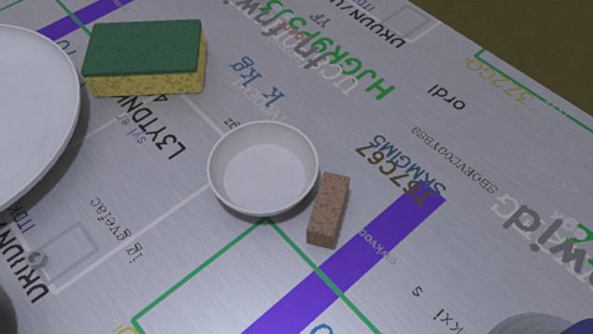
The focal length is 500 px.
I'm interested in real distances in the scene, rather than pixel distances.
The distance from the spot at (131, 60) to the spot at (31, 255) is 186 mm.
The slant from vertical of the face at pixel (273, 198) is 90°.
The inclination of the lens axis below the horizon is 56°.
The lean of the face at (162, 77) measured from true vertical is 2°.
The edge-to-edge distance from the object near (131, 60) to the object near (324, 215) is 153 mm.
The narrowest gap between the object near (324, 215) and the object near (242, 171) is 4 mm.
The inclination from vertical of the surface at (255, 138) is 30°.
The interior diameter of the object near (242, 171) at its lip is 85 mm.
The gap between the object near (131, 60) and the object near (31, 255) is 156 mm.
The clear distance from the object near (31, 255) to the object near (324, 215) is 197 mm.
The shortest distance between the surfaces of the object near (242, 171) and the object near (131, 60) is 70 mm.
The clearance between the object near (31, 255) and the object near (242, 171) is 133 mm.
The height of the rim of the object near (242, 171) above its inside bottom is 19 mm.
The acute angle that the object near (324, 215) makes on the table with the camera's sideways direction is 74°.
